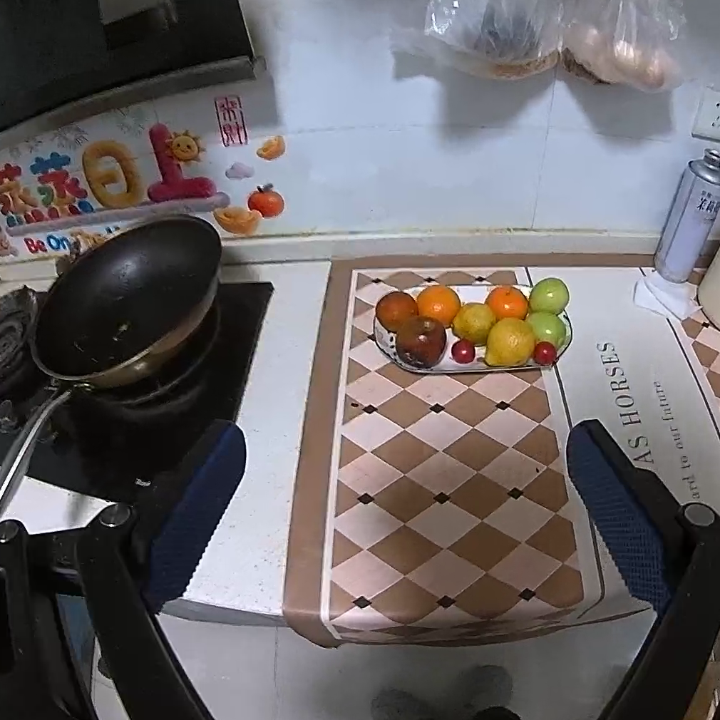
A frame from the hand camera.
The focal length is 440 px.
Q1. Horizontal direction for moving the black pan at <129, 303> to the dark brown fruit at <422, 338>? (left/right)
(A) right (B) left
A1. (A) right

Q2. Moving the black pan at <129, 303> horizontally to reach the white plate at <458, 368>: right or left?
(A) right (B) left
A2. (A) right

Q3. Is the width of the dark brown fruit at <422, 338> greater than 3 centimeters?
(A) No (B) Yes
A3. (B) Yes

